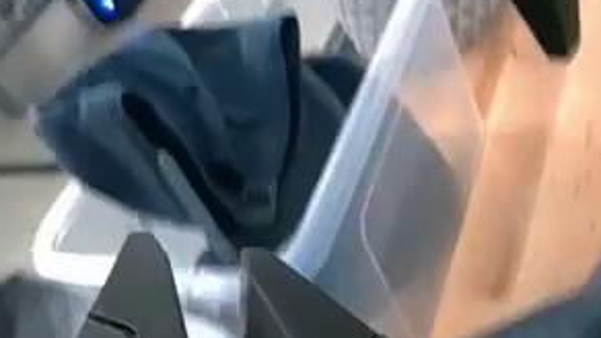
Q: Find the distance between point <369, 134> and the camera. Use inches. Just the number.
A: 12.3
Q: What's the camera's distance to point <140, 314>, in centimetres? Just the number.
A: 8.0
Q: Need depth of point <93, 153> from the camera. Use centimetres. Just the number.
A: 33.4
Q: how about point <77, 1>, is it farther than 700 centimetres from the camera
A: No.
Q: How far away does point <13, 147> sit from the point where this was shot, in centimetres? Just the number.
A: 296.2
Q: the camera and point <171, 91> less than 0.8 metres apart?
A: Yes.
